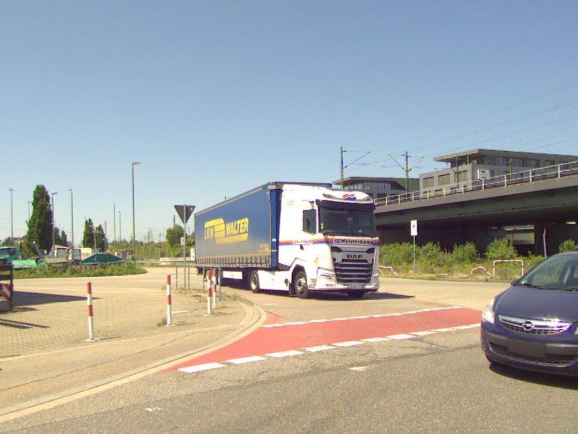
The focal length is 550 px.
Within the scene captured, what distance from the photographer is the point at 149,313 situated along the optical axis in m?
13.1

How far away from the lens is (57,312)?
45.0 feet

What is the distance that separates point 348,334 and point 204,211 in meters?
22.4

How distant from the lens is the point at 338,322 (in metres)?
11.2

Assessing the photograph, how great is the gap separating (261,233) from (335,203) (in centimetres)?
443

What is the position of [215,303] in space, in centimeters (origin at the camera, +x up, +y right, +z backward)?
(-225, -200, -1486)

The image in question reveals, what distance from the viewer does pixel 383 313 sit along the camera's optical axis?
44.3 ft

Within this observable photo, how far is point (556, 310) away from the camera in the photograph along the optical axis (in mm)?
6344

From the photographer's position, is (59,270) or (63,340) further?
(59,270)

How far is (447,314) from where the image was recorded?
43.1 ft

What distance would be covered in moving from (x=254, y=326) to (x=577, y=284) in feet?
18.5

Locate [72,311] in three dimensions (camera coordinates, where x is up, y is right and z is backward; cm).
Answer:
(-235, -560, -1374)

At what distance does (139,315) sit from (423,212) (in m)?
52.7

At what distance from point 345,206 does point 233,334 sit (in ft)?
31.7

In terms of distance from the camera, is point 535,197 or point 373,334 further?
point 535,197

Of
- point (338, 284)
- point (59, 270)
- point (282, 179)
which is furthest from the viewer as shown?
point (59, 270)

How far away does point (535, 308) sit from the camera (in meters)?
6.53

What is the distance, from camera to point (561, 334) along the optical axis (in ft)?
20.4

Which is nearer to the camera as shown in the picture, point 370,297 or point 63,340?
point 63,340

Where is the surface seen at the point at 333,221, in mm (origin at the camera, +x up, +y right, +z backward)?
(-165, 1558, -20459)

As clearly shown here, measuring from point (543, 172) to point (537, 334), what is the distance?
41.9 meters

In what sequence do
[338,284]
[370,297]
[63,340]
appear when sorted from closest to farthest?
1. [63,340]
2. [338,284]
3. [370,297]

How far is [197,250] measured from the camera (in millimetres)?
32800
